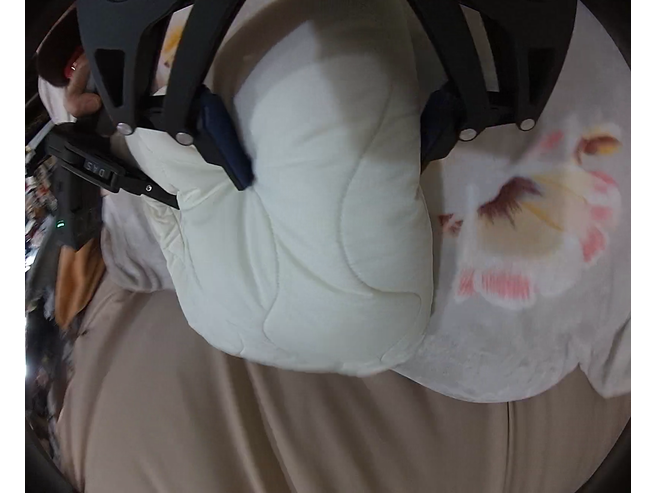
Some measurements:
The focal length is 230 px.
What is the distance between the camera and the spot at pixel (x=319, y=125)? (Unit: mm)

77

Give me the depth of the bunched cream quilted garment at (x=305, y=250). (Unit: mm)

108

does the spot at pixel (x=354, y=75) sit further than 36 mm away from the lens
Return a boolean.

True

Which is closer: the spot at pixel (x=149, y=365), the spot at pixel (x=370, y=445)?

spot at pixel (x=370, y=445)

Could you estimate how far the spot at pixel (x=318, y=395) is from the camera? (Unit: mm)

331

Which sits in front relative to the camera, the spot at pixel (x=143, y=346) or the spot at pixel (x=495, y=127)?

spot at pixel (x=495, y=127)

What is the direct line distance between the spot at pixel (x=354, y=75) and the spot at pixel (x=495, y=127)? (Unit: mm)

92

